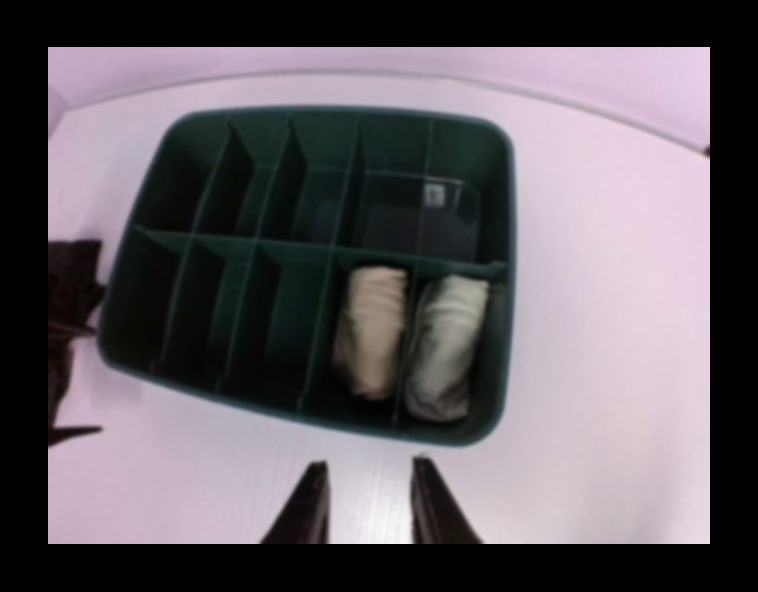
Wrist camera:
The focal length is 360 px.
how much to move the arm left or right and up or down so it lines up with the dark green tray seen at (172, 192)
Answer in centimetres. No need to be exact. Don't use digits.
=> nineteen centimetres left and five centimetres up
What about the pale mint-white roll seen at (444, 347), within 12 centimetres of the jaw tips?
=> nope
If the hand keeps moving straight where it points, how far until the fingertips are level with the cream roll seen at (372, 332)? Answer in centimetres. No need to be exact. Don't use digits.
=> fifteen centimetres
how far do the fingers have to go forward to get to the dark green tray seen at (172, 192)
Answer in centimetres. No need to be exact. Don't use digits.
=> twenty-five centimetres
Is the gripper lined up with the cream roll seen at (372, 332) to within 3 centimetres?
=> nope
